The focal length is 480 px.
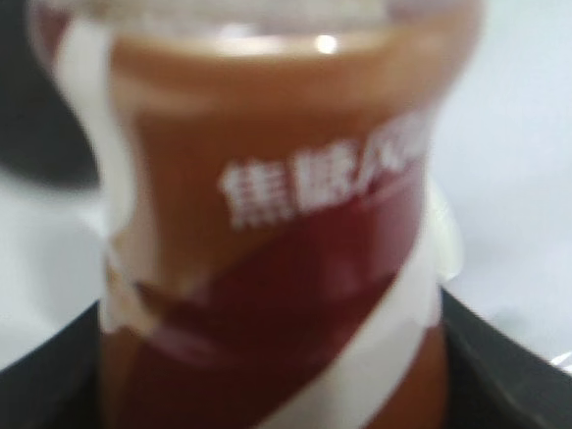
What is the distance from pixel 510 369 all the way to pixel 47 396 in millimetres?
68

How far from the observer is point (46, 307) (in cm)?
16.0

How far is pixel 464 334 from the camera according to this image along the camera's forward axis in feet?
0.280

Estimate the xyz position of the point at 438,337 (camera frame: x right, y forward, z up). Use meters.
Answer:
(0.028, 0.089, -0.022)

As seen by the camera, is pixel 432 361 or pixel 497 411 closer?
pixel 497 411

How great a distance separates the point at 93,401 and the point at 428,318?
0.201 ft

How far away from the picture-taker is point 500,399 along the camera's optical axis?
67mm

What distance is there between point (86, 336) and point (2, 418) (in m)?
0.024

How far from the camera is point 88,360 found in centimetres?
8.0

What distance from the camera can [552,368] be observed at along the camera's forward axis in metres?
0.076

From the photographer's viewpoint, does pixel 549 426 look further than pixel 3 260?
No

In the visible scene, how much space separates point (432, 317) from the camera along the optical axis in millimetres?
93

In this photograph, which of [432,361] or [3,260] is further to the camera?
[3,260]

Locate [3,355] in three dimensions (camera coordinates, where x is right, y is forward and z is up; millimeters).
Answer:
(-84, 145, -42)

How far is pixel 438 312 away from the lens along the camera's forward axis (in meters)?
0.093

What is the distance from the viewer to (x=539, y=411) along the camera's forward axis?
63mm

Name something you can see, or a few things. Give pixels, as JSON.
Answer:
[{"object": "bottle", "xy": [270, 258]}]
